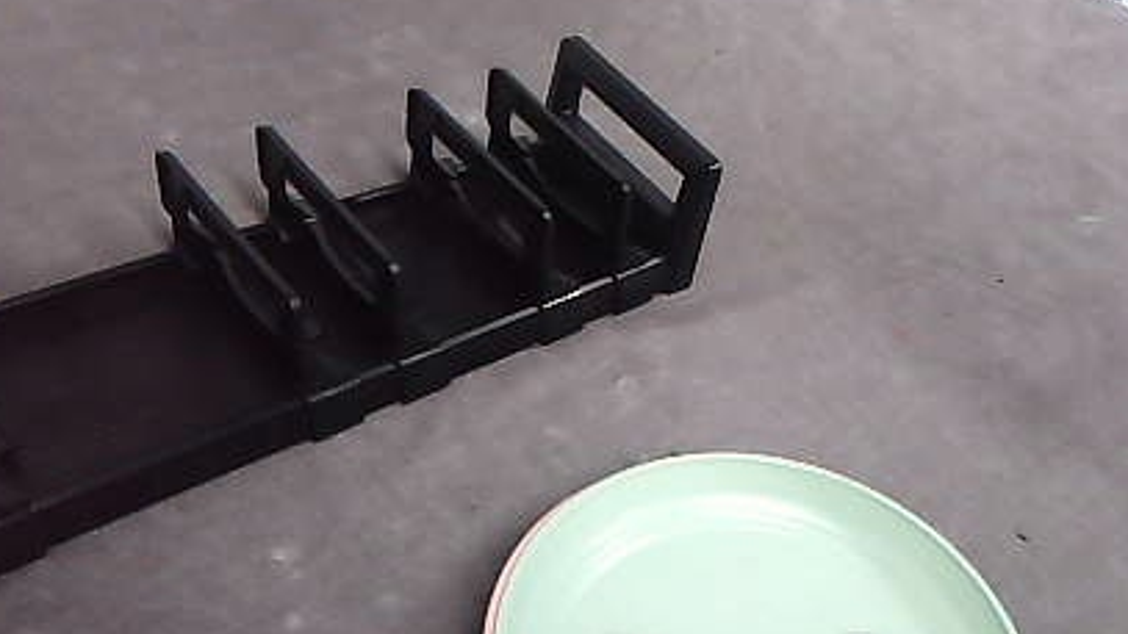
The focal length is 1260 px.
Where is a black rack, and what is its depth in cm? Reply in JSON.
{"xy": [4, 427], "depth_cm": 49.0}
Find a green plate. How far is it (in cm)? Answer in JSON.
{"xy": [735, 566], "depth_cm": 52.5}
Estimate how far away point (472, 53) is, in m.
0.752
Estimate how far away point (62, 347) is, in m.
0.523
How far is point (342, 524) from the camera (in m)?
0.503
